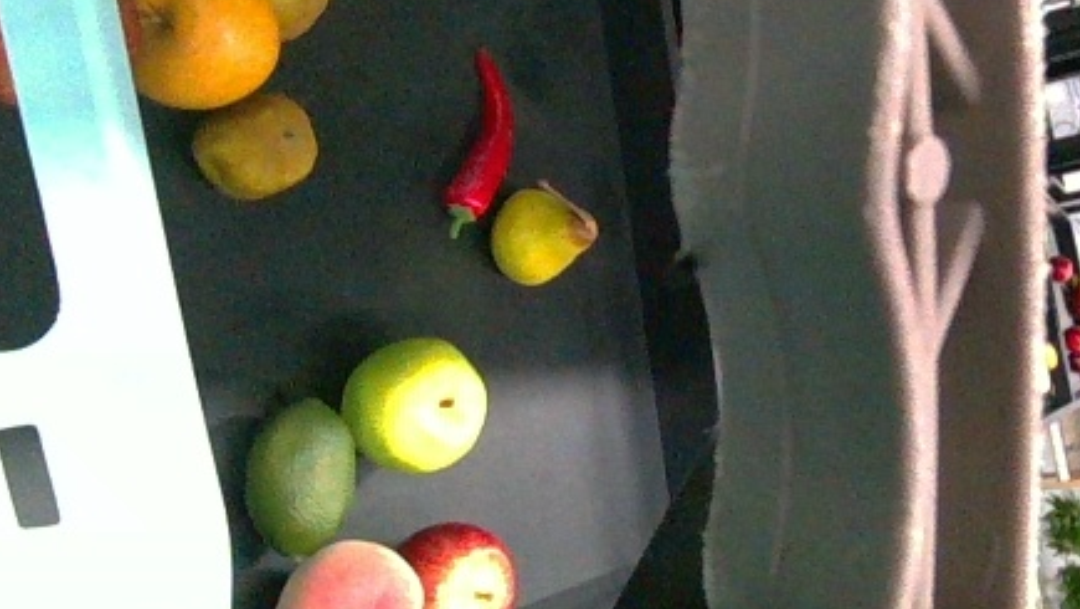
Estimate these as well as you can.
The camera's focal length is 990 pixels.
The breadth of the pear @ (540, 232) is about 7.3 cm.
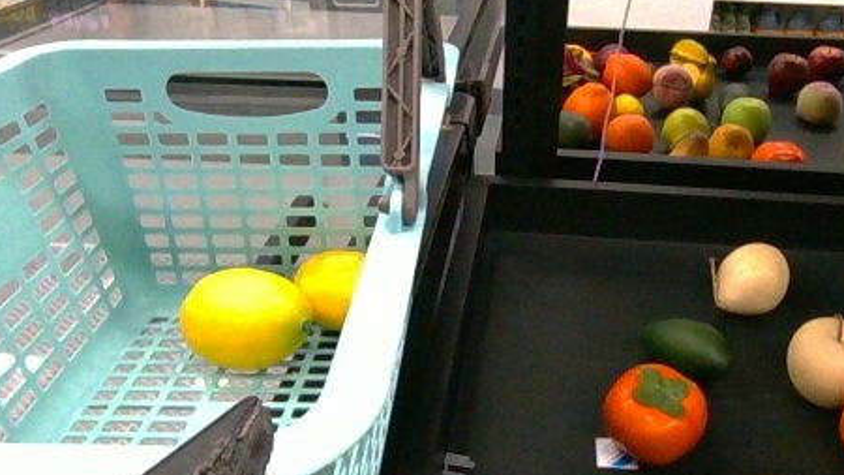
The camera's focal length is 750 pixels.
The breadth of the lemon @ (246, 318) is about 7.7 cm.
